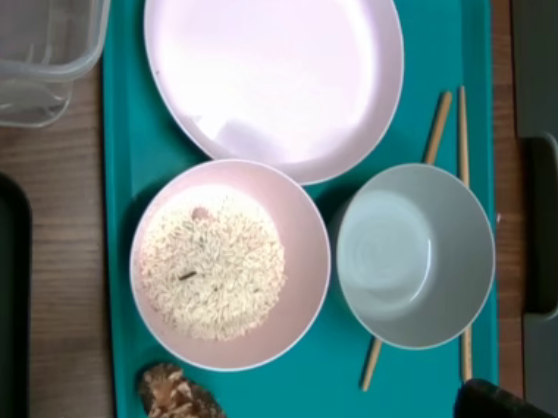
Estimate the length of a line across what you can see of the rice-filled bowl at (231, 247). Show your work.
Actual size ~ 12.0 cm
Opposite edges: (230, 160), (230, 370)
Apparent size = 370 - 160 = 210 px
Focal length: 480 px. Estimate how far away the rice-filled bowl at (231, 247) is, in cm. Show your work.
Distance from the camera = focal length * actual size / apparent size = 480 * 12.0 / 210 = 27.4 cm
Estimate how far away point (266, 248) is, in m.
0.308
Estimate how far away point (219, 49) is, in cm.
31.0
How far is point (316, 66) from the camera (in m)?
0.335
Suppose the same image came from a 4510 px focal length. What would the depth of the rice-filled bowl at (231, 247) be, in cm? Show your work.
Distance from the camera = focal length * actual size / apparent size = 4510 * 12.0 / 210 = 257.7 cm
